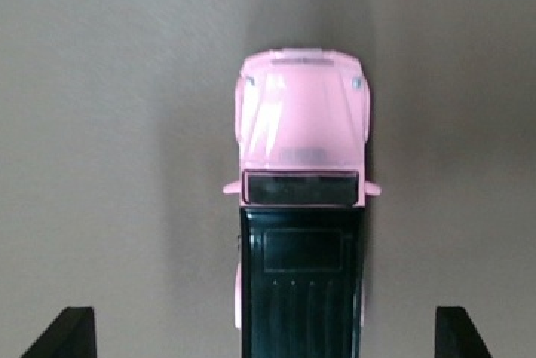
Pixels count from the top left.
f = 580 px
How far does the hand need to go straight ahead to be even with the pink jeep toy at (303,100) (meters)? 0.033 m
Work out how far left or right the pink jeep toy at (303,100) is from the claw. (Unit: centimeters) right: 1.0 cm
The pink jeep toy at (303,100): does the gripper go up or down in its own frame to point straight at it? up
